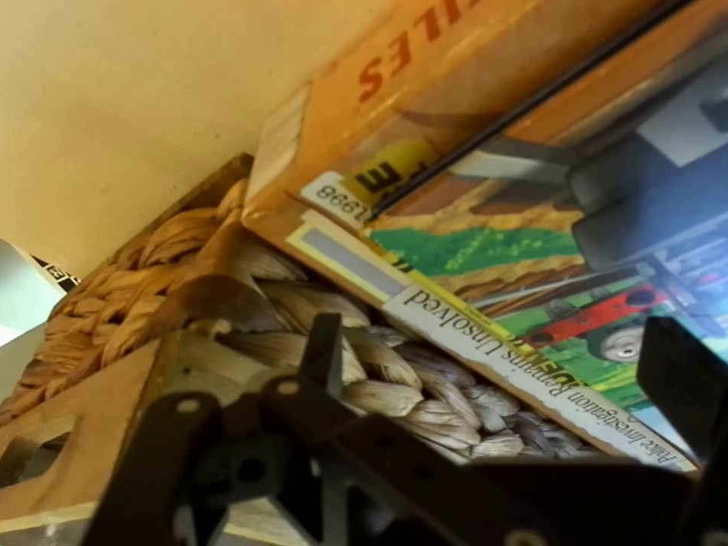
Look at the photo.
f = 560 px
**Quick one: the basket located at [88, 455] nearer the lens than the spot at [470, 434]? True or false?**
True

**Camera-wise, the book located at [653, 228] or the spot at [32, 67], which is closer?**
The book located at [653, 228]

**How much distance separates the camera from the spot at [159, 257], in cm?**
21 cm

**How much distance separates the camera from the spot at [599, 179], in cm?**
14 cm

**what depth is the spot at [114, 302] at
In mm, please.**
217 mm

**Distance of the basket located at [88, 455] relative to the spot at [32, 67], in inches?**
5 in

